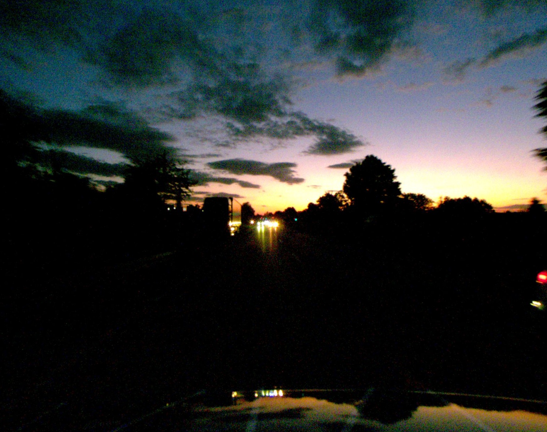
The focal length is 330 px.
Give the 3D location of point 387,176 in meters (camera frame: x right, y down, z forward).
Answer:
(20.45, -7.10, 59.81)

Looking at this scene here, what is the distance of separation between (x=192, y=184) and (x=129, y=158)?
8235 millimetres

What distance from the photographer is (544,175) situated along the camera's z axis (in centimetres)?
2294

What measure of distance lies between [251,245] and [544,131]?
19.8m

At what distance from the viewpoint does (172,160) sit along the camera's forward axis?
41.8 meters

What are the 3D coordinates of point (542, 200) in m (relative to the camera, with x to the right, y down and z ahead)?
(27.99, -1.58, 35.28)

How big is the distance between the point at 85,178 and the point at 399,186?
5500cm

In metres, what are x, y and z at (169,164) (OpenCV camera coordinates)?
(-13.35, -6.58, 41.67)

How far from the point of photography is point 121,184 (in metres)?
38.6

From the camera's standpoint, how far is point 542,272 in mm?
3194

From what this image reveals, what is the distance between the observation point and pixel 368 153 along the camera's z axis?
61859 mm

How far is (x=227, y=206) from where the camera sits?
97.7 feet

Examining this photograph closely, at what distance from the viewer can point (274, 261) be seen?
13.0 metres

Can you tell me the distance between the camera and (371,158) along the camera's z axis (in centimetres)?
6179

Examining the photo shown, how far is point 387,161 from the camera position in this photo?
62.8m
